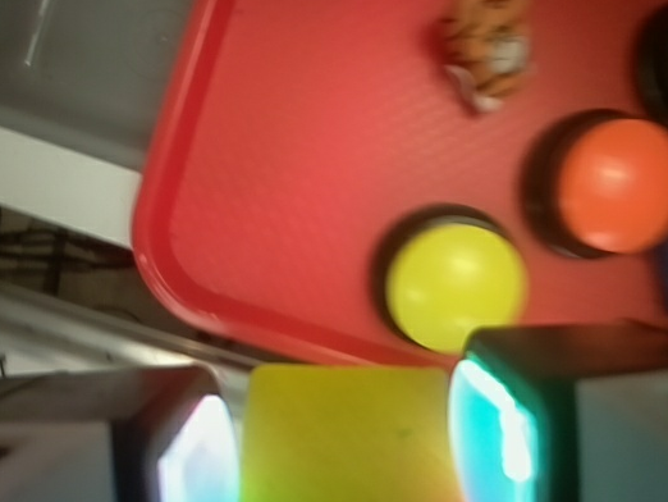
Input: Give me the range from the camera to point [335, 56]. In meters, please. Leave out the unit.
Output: 0.226
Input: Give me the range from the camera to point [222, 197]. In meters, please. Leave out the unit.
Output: 0.239
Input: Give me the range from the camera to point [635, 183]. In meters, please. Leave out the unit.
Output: 0.207
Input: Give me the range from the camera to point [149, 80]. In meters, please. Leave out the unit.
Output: 0.238
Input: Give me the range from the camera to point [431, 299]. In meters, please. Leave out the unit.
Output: 0.218
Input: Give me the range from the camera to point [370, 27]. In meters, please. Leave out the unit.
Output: 0.223
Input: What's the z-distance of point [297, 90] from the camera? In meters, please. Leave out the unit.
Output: 0.229
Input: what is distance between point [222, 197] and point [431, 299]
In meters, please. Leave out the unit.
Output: 0.128
